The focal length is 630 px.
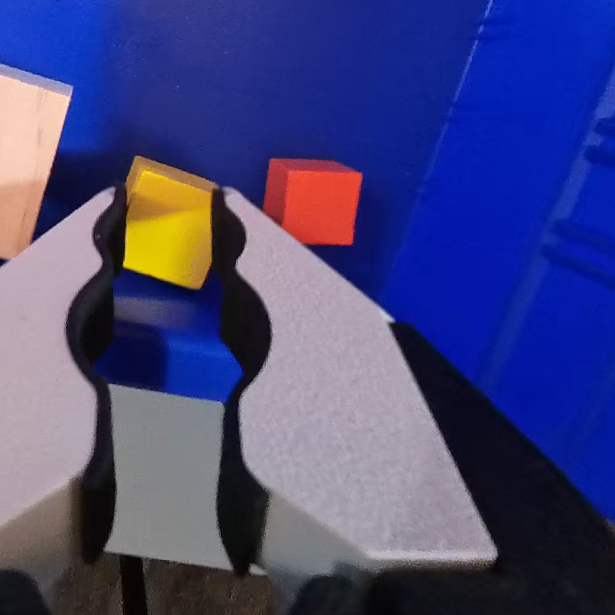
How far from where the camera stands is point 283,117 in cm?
17.7

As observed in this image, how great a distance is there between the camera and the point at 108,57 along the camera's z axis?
0.509 feet

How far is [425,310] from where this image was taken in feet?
0.632

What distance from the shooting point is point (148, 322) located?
136mm

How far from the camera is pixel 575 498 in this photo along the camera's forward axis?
0.260 feet

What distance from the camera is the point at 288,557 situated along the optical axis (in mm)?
75
